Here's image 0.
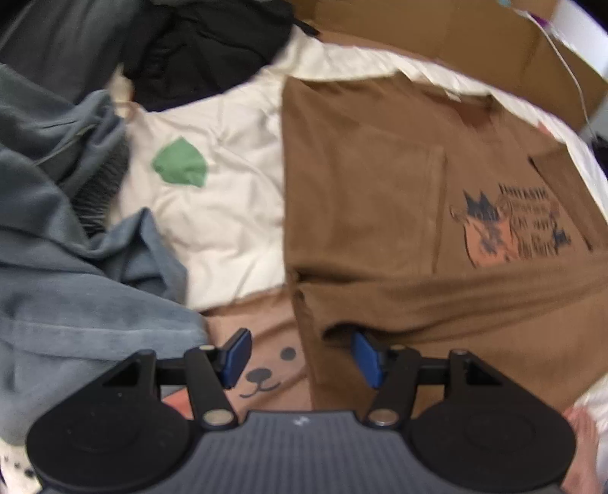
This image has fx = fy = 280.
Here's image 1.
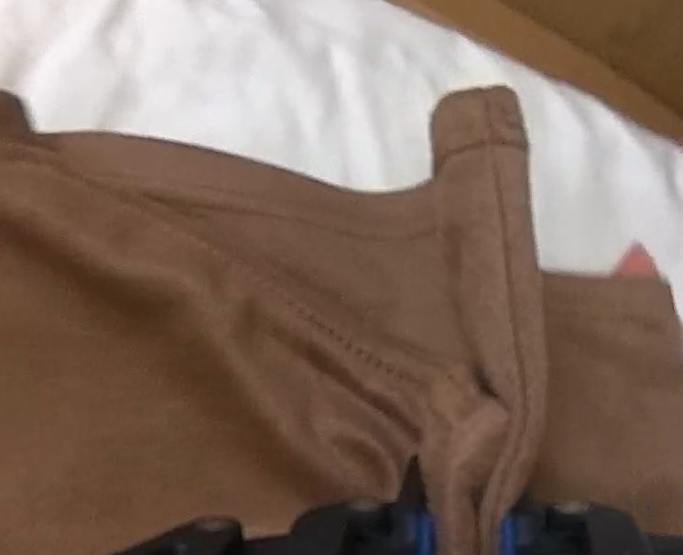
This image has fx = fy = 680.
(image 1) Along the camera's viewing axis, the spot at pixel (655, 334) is 0.209 m out.
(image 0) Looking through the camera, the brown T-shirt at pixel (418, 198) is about 0.248 m away.
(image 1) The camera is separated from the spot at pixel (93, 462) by 0.144 m.
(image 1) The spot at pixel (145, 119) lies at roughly 0.207 m from the camera.
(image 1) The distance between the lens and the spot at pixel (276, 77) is 0.225 m.
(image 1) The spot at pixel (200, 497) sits 0.145 m from the camera.
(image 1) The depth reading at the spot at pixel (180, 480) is 0.146 m.
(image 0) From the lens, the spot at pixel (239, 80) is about 0.293 m away.
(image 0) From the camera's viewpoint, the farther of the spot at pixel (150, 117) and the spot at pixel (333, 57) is the spot at pixel (333, 57).
